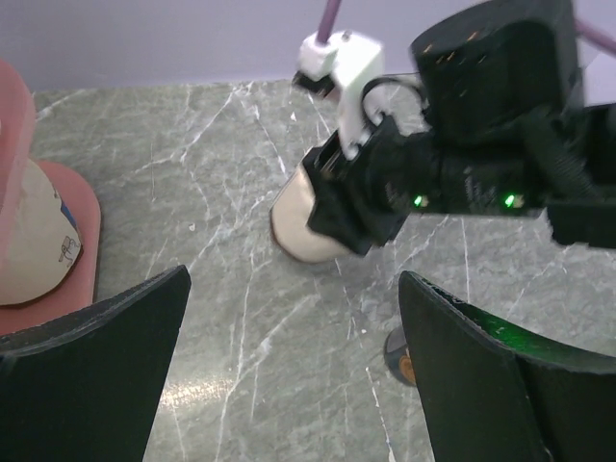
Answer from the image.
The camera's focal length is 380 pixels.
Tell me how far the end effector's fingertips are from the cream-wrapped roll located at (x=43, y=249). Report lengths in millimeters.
approx. 319 millimetres
